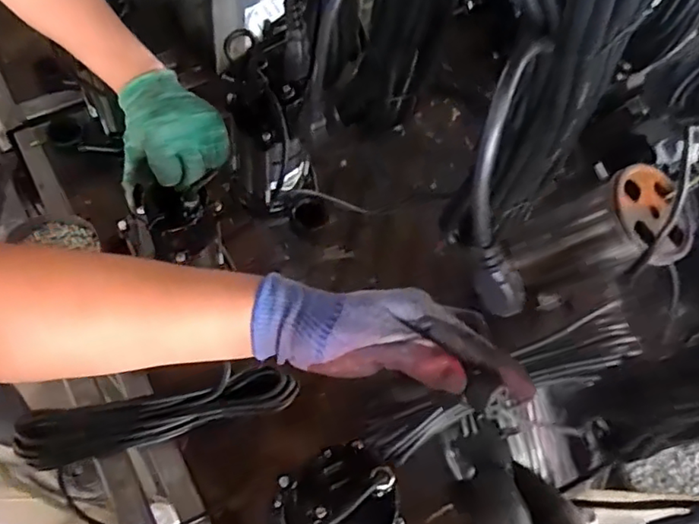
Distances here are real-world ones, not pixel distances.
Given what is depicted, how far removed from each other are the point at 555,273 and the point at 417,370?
0.49 m

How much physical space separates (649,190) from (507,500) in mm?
518

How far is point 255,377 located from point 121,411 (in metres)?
0.17

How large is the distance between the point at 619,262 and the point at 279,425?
47.2 cm

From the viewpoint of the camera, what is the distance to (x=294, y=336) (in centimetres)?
40.8

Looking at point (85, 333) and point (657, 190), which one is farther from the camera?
point (657, 190)

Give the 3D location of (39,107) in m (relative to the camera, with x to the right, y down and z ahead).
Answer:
(-0.506, -0.253, 0.916)

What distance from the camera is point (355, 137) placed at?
992mm

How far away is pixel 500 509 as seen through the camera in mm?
346

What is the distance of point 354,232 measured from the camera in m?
0.92

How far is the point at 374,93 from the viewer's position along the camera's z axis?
49.6 centimetres

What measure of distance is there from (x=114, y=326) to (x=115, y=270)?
4.0 centimetres

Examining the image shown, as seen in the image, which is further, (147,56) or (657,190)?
(657,190)

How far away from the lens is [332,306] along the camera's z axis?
40.0 centimetres

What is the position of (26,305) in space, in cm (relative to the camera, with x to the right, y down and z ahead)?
(-22.0, 3.0, 38.1)

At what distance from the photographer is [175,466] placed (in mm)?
702

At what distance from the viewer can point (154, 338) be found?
41.2cm

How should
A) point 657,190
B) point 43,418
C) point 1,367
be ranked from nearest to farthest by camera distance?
1. point 1,367
2. point 43,418
3. point 657,190

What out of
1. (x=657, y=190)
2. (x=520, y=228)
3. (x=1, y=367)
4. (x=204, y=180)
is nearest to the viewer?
(x=1, y=367)

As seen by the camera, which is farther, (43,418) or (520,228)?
(520,228)

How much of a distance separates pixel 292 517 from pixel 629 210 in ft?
1.67

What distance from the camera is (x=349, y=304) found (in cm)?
39.9

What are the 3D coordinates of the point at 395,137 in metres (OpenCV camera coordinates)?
(0.075, -0.210, 1.007)
